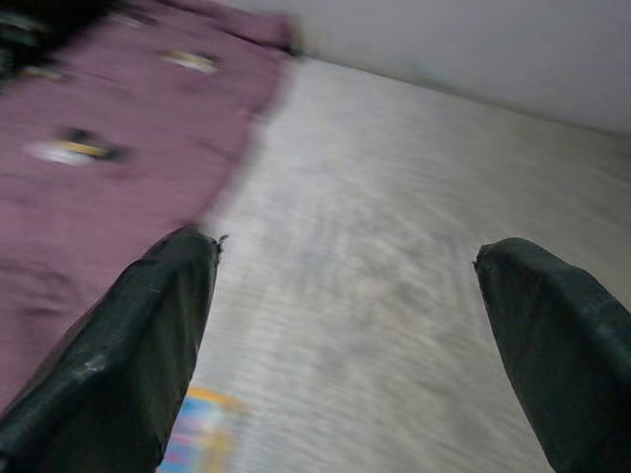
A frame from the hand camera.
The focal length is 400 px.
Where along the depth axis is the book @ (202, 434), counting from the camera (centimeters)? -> Looking through the camera, the book @ (202, 434) is about 38.9 cm away.
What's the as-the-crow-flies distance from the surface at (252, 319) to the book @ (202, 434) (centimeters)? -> The 3D distance between the surface at (252, 319) and the book @ (202, 434) comes to 15.0 cm.
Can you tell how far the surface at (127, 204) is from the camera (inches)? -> The camera sees the surface at (127, 204) at a depth of 23.1 in.
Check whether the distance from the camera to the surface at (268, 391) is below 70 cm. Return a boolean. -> True
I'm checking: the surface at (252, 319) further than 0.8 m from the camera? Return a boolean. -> False
